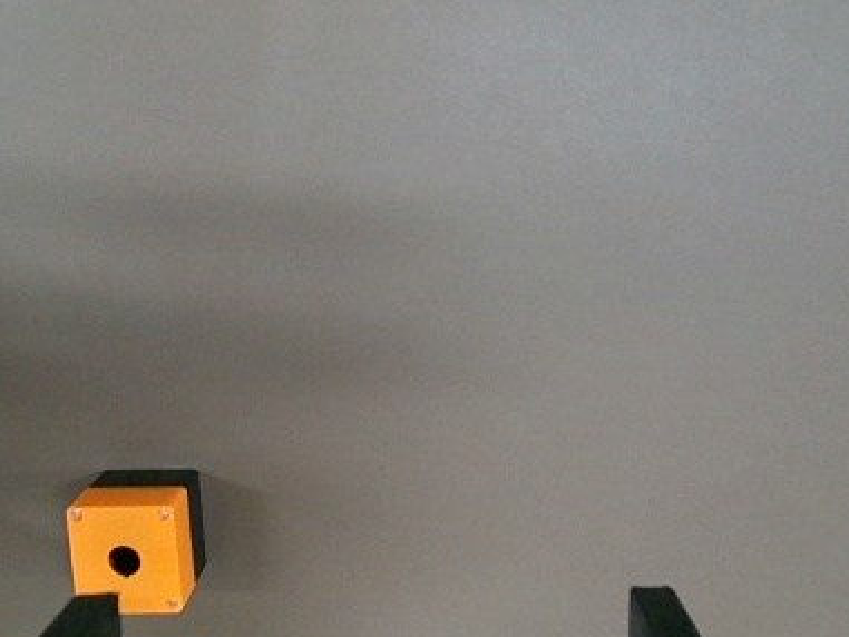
The width of the orange block is 8.0 centimetres.
In camera coordinates, the orange block has a depth of 56.3 centimetres.
